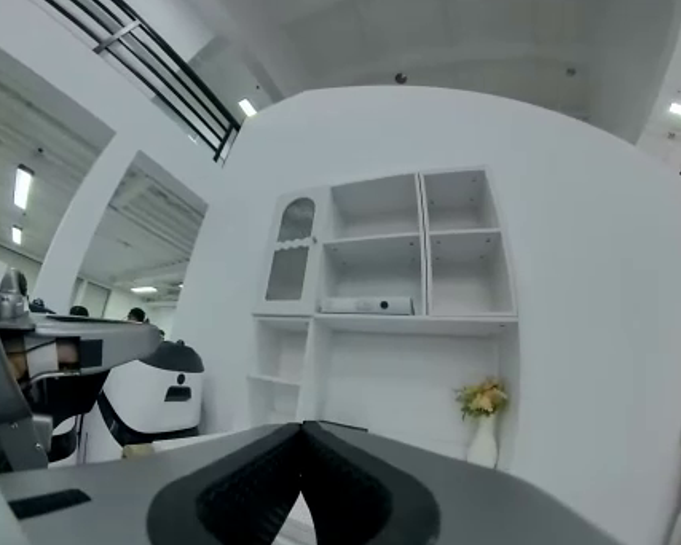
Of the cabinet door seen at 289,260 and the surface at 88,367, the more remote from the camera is the cabinet door seen at 289,260.
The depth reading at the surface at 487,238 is 0.851 meters.
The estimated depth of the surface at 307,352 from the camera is 0.843 meters.
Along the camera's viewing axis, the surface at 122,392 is 0.650 meters out.
